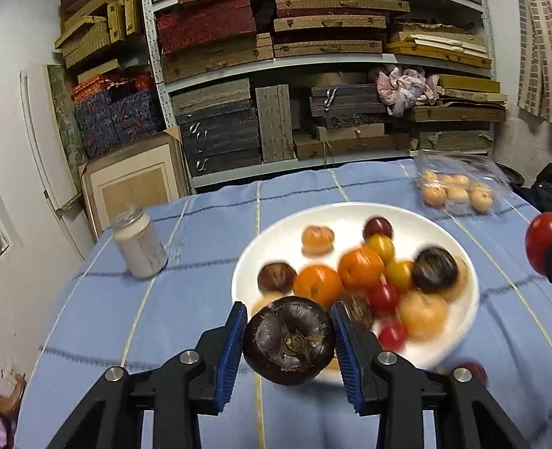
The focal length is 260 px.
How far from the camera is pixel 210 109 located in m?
1.160

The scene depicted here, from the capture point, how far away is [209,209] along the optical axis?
494 mm

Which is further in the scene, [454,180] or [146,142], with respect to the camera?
[146,142]

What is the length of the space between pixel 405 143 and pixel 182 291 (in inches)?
52.87

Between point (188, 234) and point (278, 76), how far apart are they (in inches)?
42.22

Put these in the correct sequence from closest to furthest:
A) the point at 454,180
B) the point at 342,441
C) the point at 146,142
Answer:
1. the point at 342,441
2. the point at 454,180
3. the point at 146,142

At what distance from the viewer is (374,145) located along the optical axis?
1237 millimetres

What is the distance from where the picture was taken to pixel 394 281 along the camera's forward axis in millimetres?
228

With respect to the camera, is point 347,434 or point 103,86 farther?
point 103,86

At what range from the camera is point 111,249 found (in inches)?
16.85

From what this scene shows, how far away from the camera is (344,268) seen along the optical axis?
24.0 cm

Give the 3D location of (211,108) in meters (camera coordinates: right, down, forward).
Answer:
(-0.318, -0.572, 1.159)

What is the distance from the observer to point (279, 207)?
0.457 metres

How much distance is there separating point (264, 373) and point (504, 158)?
74.18 inches

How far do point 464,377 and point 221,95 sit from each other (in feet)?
4.323

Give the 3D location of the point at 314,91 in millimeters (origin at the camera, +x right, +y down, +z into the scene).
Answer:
(181, -652, 1143)

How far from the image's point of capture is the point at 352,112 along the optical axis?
1179 millimetres

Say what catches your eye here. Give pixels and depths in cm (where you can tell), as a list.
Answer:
- lidded jar (141,244): 32.2 cm
- dark mangosteen (288,342): 9.8 cm
- tomato (547,242)
- white plate (418,232): 29.8 cm
